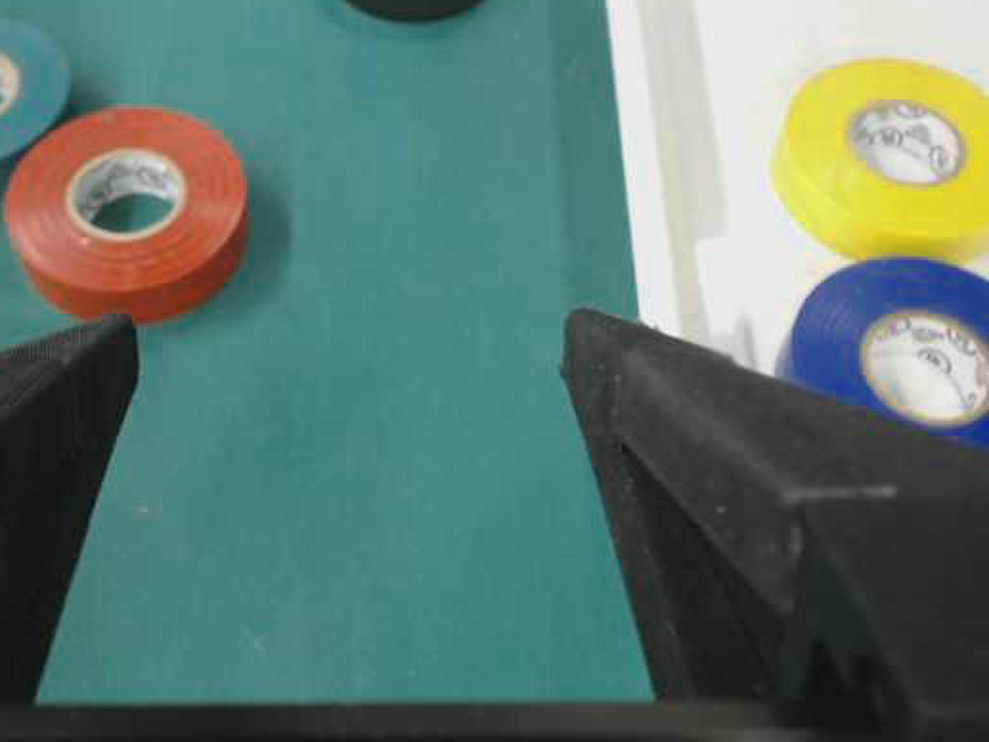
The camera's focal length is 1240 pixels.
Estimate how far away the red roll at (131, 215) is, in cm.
36.8
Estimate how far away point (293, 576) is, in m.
0.33
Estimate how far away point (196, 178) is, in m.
0.38
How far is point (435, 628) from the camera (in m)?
0.32
